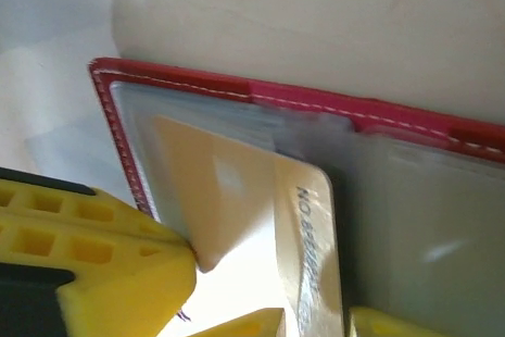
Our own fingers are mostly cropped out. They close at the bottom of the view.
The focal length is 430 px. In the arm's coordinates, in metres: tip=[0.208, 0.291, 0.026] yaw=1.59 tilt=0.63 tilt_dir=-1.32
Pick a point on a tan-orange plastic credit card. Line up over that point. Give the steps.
Tan-orange plastic credit card: pixel (221, 190)
Going straight down, the gripper lands at: (317, 327)
Offset right in the image ~ -0.030 m
Offset up in the image ~ 0.024 m
Image right, in the arm's axes = (cos(yaw), sin(yaw)) = (cos(1.59), sin(1.59)) = (-0.019, 1.000)
Image up, in the arm's axes = (-sin(yaw), cos(yaw)) = (-1.000, -0.019)
Move = offset right * image right + offset up * image up = -0.030 * (-0.019, 1.000) + 0.024 * (-1.000, -0.019) = (-0.023, -0.030) m
New position = tip + move = (0.208, 0.291) + (-0.023, -0.030) = (0.185, 0.261) m
Length of the move = sqrt((-0.023)**2 + (-0.030)**2) = 0.038 m
Lined up before moving (within 0.02 m)? 0.038 >= 0.02, so no
